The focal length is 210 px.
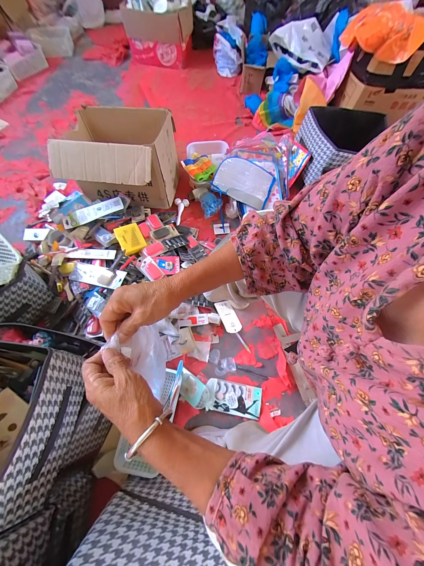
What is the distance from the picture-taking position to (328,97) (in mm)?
1085

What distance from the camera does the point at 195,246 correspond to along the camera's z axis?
32.89 inches

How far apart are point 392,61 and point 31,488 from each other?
1.771 m

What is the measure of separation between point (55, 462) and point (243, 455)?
0.453 metres

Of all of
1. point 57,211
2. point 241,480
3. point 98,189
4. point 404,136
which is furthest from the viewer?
point 98,189

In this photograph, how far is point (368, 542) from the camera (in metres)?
0.142

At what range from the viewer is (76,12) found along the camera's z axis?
150.1cm

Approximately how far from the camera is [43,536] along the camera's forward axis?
0.422 metres

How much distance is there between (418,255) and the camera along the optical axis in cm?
15.1

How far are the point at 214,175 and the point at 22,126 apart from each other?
1184mm

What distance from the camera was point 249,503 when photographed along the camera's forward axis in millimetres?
184

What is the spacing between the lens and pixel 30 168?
41.10 inches

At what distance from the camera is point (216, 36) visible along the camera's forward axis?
1.321m

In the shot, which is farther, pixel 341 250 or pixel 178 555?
pixel 178 555

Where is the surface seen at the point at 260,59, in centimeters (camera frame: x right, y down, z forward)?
(31.0, -141.5, 130.9)

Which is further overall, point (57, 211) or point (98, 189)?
point (98, 189)

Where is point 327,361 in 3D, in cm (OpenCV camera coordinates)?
(13.7, 9.3, 24.4)

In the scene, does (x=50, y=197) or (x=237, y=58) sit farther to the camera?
(x=237, y=58)

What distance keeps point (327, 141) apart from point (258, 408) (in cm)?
102.1

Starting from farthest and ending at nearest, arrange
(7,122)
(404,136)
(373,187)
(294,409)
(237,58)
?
(237,58) > (7,122) > (294,409) > (373,187) > (404,136)

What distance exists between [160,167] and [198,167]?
0.236 meters

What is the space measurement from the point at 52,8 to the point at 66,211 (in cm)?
185.3

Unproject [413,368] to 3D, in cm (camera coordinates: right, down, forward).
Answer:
(13.6, 5.7, 14.0)
